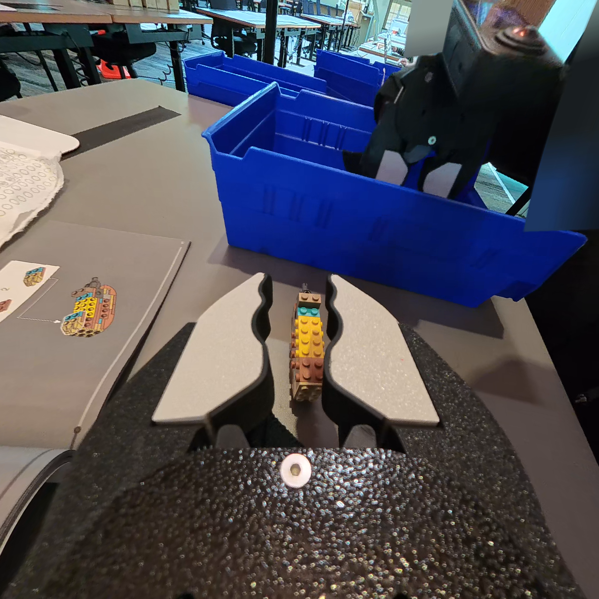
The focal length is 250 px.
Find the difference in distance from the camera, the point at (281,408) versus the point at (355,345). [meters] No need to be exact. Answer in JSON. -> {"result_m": 0.08}
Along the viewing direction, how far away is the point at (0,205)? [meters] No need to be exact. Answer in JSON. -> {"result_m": 0.21}
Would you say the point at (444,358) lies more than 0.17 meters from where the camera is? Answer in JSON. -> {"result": true}
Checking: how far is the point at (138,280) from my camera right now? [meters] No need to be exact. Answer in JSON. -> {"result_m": 0.21}
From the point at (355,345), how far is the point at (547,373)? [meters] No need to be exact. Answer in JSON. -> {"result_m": 0.25}
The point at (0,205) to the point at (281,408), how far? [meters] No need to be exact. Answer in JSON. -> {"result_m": 0.29}
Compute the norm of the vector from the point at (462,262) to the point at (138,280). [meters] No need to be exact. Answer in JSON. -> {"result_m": 0.27}
